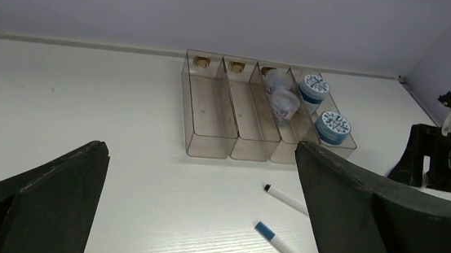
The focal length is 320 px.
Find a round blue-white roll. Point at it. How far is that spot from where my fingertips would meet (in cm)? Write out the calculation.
Where the fingertips would meet: pixel (200, 146), depth ≈ 14.9 cm
Round blue-white roll: pixel (333, 127), depth ≈ 59.5 cm
Ahead = object depth − fingertip depth = 59.5 − 14.9 = 44.6 cm
Right of the fingertips ≈ 23.1 cm
Down from the fingertips ≈ 1.3 cm
Total distance = √(ahead² + right² + down²) = √(44.6² + 23.1² + 1.3²) = 50.2 cm
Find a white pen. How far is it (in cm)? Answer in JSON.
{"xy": [261, 227], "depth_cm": 49.0}
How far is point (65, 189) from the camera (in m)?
0.110
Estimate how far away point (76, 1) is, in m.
0.650
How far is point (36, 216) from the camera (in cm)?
9.3
